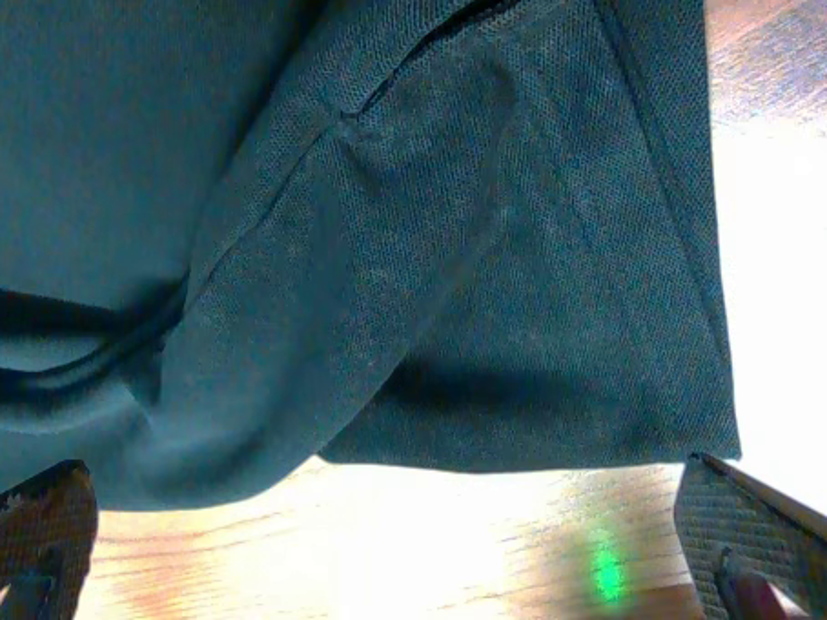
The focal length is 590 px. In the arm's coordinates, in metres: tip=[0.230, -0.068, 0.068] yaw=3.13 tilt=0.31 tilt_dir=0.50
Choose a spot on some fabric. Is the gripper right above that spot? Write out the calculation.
Fabric: at (254, 216)
Going straight down, the gripper lands at: (456, 282)
Offset right in the image ≈ -0.049 m
Offset up in the image ≈ 0.016 m
Image right, in the arm's axes = (cos(yaw), sin(yaw)) = (cos(3.13), sin(3.13)) = (-1.000, 0.012)
Image up, in the arm's axes = (-sin(yaw), cos(yaw)) = (-0.012, -1.000)
Move = offset right × image right + offset up × image up = -0.049 × (-1.000, 0.012) + 0.016 × (-0.012, -1.000) = (0.049, -0.017) m
Goal = tip + move = (0.230, -0.068) + (0.049, -0.017) = (0.279, -0.085) m
Length of the move = √(0.049² + (-0.017)²) = 0.052 m
Lined up (within 0.02 m)? 0.052 ≥ 0.02, so no
